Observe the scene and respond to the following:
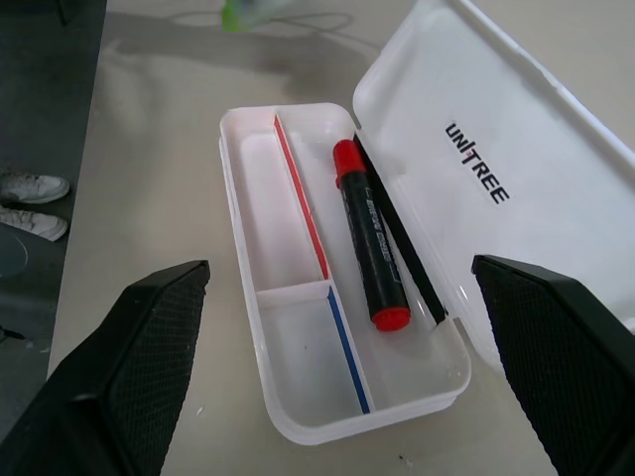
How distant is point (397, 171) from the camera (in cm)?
23.7

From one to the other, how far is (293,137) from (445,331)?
165 mm

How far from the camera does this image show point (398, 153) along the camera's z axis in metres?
0.238

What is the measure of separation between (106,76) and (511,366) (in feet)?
1.078

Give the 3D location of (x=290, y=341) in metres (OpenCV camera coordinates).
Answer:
(-0.011, 0.051, 0.191)

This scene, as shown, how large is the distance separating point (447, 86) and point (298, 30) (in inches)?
8.06

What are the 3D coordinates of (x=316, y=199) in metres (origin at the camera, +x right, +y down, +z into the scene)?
(0.002, -0.024, 0.253)

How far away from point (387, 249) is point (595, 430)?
149 mm

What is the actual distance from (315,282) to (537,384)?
13.1 cm

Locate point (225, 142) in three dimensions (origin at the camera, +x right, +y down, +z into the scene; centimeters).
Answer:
(-5.5, -6.1, 24.9)

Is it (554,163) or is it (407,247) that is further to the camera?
(407,247)

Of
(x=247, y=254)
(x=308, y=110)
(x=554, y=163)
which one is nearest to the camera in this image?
(x=554, y=163)

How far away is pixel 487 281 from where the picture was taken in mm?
97

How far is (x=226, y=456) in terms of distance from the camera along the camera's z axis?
15.5 cm

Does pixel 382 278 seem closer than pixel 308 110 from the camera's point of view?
Yes

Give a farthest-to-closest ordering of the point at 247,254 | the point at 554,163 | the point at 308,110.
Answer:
the point at 308,110 > the point at 247,254 > the point at 554,163

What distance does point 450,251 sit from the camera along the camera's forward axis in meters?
0.201

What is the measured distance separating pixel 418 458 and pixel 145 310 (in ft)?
0.463

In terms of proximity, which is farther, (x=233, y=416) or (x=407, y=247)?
(x=407, y=247)

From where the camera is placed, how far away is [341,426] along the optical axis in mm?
165

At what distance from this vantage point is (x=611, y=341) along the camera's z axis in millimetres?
60

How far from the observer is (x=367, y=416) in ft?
0.540

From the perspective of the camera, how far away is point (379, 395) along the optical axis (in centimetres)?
17.7
